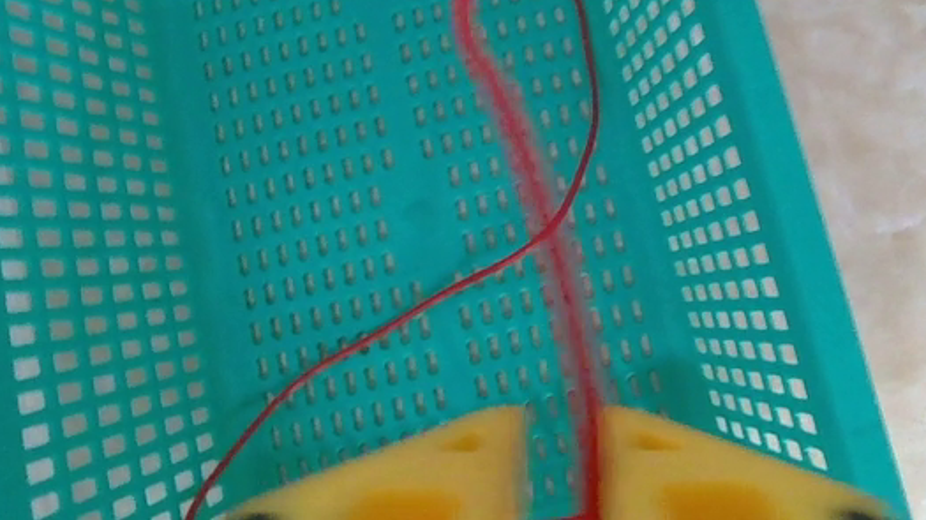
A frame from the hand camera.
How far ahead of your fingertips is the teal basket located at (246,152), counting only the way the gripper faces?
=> Approximately 21.5 cm.
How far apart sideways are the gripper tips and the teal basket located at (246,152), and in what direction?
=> Left: 13.7 cm.
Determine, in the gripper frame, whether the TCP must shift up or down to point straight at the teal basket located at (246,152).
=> Down.
